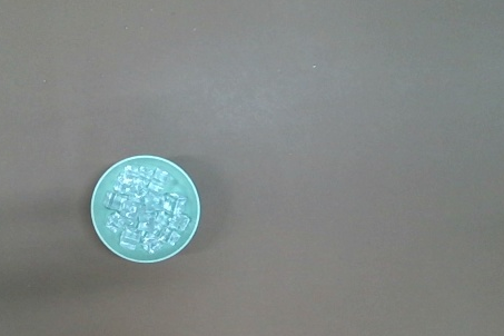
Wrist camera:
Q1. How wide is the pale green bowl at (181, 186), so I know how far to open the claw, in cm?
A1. 13.7cm.

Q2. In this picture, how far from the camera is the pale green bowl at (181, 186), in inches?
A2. 22.0in.

